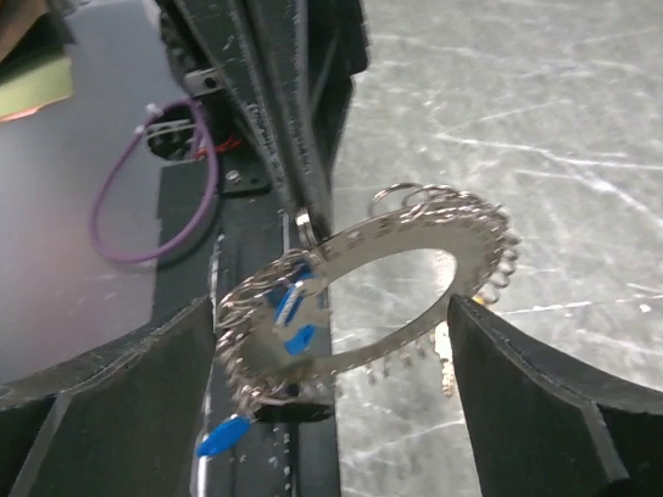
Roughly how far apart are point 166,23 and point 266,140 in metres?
0.076

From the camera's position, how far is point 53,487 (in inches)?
2.76

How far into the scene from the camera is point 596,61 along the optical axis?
51.2 cm

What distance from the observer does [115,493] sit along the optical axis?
0.087 metres

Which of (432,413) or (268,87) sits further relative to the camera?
(432,413)

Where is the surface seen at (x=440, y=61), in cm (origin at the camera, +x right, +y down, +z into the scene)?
(12.4, -21.3, 54.0)

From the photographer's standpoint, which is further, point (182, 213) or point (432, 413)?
point (182, 213)

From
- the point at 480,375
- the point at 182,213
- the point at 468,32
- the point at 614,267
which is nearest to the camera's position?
the point at 480,375

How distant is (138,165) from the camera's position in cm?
50.9

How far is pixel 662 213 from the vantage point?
1.356 ft

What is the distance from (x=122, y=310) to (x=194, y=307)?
0.332 meters

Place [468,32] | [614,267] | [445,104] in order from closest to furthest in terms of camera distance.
[614,267], [445,104], [468,32]

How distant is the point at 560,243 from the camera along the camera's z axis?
41.2 centimetres

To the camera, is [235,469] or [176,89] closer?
[235,469]

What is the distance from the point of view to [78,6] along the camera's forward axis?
665mm

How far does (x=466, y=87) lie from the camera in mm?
515

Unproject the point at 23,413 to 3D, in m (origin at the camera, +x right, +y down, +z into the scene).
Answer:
(-0.041, 0.022, 0.064)

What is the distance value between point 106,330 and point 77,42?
42.1cm

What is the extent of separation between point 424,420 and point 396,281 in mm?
116

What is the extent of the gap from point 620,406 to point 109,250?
1.544ft

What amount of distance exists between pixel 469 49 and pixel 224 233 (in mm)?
350

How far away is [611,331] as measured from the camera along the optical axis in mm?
370

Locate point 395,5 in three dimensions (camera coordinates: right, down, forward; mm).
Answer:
(81, -308, 599)
